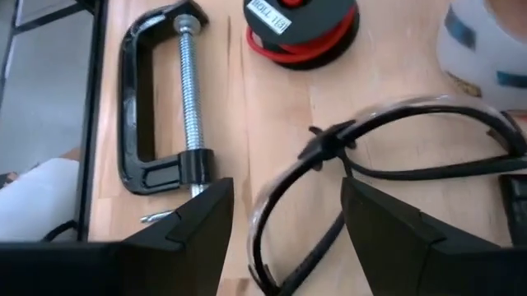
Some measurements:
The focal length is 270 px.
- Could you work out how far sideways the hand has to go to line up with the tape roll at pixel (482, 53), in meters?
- Looks like 0.080m right.
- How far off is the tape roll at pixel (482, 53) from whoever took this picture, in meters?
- That's 0.110m.
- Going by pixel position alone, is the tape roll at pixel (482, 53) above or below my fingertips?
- In the picture, the tape roll at pixel (482, 53) is above the fingertips.
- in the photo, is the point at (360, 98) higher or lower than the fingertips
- In the photo, the point at (360, 98) appears higher than the fingertips.
